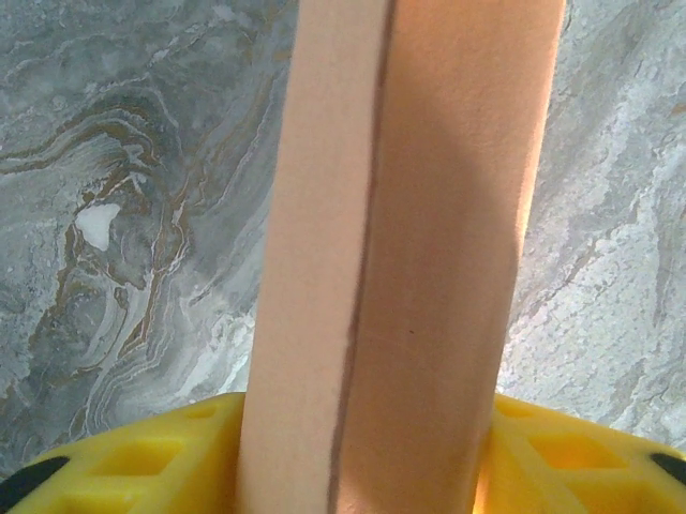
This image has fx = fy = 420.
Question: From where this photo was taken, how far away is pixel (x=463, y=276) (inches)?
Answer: 2.6 inches

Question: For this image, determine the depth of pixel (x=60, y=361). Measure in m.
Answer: 0.193 meters

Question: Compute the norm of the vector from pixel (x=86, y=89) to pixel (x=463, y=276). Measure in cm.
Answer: 18.6 centimeters

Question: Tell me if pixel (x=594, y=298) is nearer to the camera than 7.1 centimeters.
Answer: No

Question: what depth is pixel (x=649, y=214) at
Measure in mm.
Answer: 169 millimeters

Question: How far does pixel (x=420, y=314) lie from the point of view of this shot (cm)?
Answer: 6.5 centimeters

